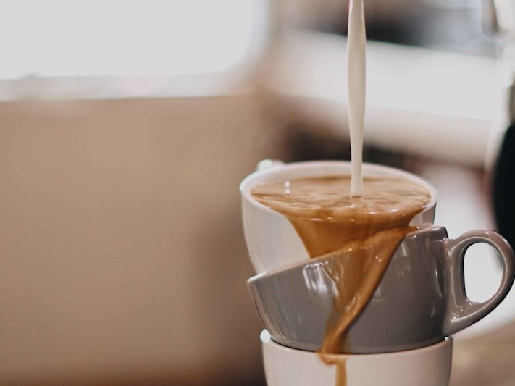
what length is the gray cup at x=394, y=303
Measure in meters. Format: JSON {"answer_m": 0.123}
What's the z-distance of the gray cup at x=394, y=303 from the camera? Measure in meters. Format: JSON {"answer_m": 0.629}
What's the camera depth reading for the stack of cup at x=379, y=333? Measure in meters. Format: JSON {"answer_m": 0.630}
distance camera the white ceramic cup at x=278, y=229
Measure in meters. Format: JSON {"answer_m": 0.630}
